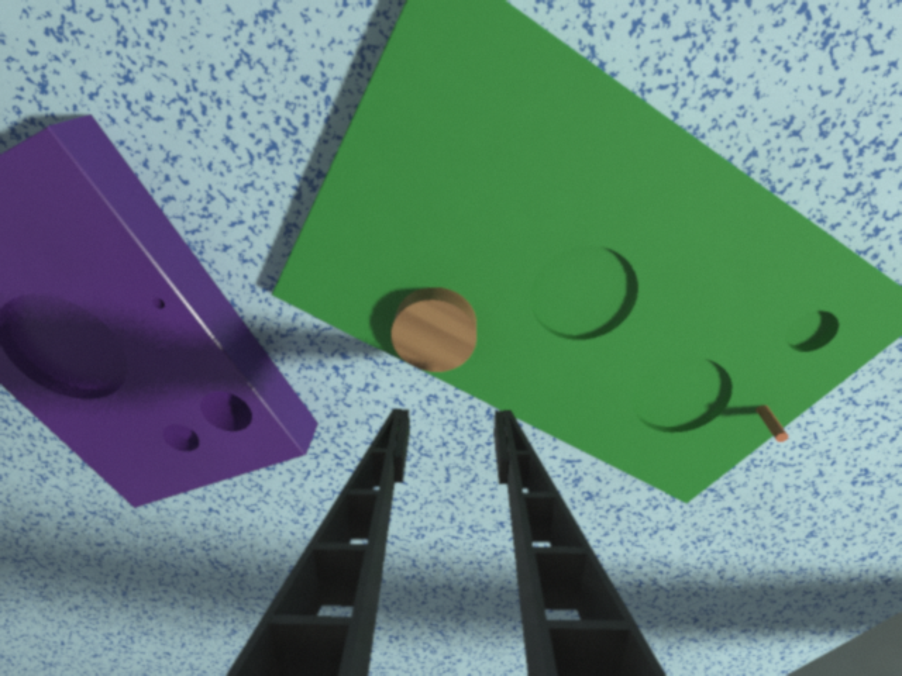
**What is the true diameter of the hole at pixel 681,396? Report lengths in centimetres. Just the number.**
3.6

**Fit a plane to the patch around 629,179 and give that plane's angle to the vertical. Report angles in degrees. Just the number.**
90

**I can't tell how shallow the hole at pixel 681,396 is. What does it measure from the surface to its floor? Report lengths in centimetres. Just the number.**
0.4

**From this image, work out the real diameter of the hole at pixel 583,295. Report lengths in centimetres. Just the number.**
3.6

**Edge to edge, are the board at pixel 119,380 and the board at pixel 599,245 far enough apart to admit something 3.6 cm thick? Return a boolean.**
False

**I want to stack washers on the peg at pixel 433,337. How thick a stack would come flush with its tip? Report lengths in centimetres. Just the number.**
0.9

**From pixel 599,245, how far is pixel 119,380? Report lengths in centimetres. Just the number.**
18.2

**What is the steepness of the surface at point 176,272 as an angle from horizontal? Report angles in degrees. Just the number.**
90

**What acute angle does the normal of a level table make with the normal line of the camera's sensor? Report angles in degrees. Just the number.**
32

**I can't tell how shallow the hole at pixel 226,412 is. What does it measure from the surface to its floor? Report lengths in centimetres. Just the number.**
1.5

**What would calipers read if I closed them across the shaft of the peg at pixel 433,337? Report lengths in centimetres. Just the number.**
2.8

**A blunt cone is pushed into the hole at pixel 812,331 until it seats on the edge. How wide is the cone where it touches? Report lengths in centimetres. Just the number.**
1.7

